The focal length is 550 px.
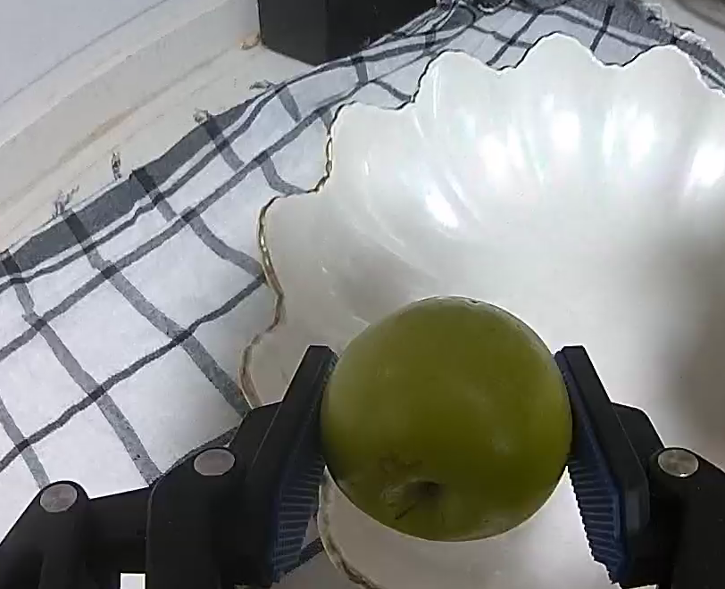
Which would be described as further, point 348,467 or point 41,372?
point 41,372

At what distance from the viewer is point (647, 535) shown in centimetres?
6.3

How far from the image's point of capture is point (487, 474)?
0.084 meters

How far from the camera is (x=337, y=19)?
347 mm

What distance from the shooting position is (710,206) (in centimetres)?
24.1

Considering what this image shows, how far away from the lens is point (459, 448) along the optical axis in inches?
3.30

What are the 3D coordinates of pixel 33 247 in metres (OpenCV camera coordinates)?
(-0.212, -0.022, 0.306)

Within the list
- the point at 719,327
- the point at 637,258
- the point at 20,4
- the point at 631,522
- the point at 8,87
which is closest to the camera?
the point at 631,522

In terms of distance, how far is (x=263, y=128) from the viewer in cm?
32.8

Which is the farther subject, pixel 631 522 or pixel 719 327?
pixel 719 327

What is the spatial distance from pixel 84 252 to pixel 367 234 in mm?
182

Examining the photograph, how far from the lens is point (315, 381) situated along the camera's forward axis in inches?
4.09

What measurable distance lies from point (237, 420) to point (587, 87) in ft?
0.771

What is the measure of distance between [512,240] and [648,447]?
7.38 inches

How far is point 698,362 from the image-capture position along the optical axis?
0.206m

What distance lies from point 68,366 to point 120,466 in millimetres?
67

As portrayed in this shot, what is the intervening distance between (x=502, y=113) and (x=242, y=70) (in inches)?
9.14

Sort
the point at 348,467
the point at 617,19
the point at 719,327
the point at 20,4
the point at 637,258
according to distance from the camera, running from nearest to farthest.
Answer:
1. the point at 348,467
2. the point at 719,327
3. the point at 637,258
4. the point at 20,4
5. the point at 617,19

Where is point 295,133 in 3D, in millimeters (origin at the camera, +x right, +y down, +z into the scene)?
(-42, -96, 322)

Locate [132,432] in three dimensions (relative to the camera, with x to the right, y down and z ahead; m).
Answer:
(-0.108, 0.066, 0.235)

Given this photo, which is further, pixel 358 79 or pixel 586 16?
pixel 586 16

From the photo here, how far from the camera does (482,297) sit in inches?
9.50

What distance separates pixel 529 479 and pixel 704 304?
0.618 ft
